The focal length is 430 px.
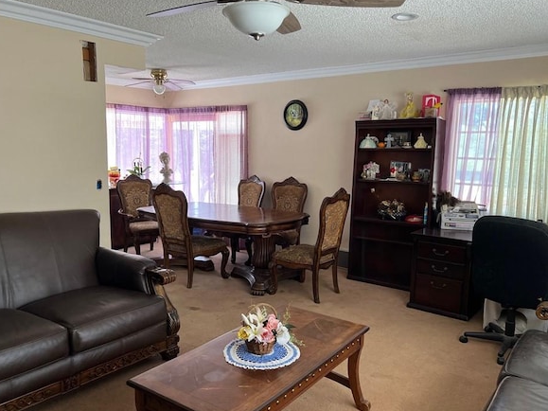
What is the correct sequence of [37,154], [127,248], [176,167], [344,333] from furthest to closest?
[176,167] → [127,248] → [37,154] → [344,333]

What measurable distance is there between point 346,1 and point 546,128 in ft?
9.07

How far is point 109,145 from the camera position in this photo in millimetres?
6381

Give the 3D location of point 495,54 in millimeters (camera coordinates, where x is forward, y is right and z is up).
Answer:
(4154, 2117, 1442)

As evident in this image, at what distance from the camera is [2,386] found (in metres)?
2.11

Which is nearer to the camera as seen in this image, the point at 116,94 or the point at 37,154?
the point at 37,154

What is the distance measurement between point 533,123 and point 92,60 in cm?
396

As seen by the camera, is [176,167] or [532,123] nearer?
[532,123]

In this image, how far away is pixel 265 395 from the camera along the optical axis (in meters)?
1.70

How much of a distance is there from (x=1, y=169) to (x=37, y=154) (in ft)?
0.91

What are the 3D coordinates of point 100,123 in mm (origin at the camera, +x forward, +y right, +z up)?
(3718, -1475, 696)

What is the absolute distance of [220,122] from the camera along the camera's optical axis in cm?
643

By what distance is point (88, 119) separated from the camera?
3.63 meters

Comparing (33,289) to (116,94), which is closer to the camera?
(33,289)

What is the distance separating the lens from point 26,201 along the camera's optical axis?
10.8ft

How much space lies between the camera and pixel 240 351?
203cm

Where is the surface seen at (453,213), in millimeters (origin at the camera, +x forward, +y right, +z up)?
(4111, 1712, -77)

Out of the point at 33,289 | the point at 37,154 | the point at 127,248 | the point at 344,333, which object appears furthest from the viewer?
the point at 127,248

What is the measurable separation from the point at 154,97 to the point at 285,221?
3844mm

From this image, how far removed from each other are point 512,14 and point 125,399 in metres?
3.57

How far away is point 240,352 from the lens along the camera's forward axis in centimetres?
202

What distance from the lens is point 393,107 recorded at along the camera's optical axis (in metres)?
4.68

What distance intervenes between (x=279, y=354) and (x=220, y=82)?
5.07m
